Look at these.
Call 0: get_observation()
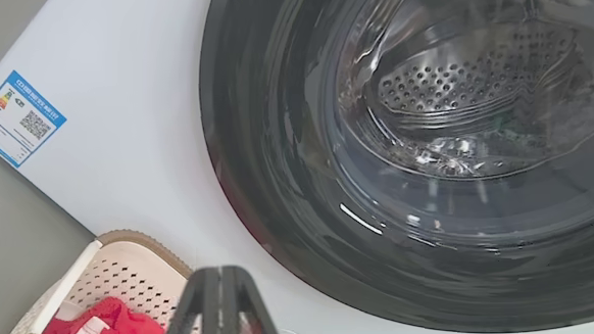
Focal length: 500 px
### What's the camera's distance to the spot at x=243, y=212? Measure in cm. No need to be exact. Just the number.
56

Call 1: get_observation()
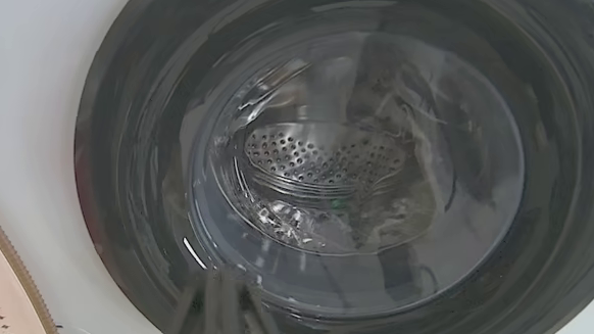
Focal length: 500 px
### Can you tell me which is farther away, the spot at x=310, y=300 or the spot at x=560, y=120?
spot at x=310, y=300

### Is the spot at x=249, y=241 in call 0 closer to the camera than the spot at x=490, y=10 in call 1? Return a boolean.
false

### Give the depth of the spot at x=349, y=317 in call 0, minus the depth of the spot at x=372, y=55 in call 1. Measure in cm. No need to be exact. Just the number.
17

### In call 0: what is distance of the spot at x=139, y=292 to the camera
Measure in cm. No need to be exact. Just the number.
57

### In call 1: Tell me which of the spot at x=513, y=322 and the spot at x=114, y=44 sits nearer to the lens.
spot at x=114, y=44

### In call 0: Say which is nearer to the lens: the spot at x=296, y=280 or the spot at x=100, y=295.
spot at x=100, y=295

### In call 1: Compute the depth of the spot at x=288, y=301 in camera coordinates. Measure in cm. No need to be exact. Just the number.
62

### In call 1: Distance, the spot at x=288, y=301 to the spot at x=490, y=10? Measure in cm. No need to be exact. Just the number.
37

